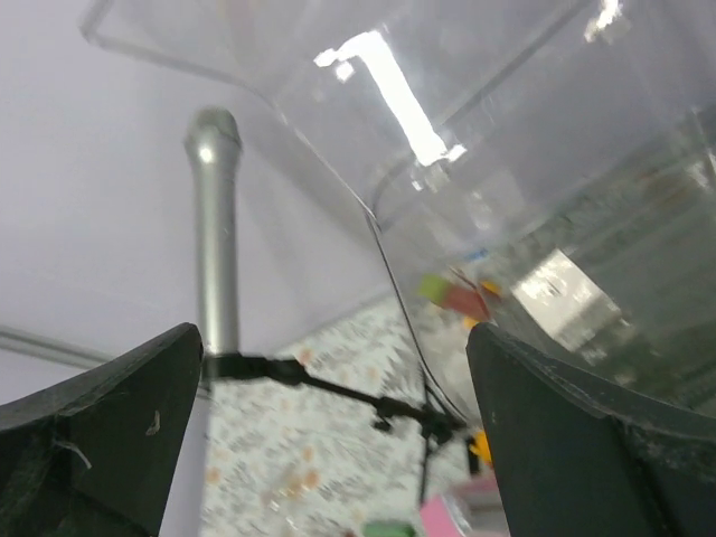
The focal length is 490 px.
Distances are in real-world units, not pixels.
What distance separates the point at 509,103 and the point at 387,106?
4.63 inches

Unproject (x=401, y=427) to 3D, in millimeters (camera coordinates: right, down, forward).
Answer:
(57, 215, 653)

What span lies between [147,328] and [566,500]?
82.4 centimetres

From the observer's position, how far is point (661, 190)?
0.43 meters

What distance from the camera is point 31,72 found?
1.408 feet

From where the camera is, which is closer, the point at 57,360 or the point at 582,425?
the point at 582,425

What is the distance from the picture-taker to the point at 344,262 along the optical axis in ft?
2.31

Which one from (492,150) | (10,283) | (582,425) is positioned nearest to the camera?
(582,425)

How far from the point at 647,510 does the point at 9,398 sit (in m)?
0.93

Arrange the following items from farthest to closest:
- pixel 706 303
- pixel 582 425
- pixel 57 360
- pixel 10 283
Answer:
pixel 57 360, pixel 10 283, pixel 706 303, pixel 582 425

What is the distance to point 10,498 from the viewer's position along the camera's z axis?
0.200ft

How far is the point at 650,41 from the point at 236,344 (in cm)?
43.5

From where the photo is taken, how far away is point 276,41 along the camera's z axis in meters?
0.43

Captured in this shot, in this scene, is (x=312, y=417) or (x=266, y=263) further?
(x=312, y=417)

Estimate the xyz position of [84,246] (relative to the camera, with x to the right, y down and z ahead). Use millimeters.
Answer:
(-365, -29, 627)

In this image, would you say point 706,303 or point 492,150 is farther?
point 492,150

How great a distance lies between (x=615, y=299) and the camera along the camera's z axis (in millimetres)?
401

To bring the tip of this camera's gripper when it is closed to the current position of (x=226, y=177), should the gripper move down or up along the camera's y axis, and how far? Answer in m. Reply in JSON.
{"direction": "up", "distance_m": 0.097}

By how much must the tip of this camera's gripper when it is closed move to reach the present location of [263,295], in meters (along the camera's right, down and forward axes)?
(-0.142, 0.023, 0.606)

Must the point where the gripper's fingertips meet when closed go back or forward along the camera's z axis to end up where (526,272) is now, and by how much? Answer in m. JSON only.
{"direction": "forward", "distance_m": 0.299}

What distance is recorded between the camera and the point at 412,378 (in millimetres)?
674

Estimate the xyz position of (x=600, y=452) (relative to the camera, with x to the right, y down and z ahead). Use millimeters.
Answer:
(38, 29, 77)

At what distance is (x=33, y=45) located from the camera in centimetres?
41.0

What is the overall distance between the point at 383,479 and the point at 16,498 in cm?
63.5

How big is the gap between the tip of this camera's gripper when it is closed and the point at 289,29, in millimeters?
363

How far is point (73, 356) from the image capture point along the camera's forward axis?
83.6cm

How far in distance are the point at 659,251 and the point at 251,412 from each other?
0.70m
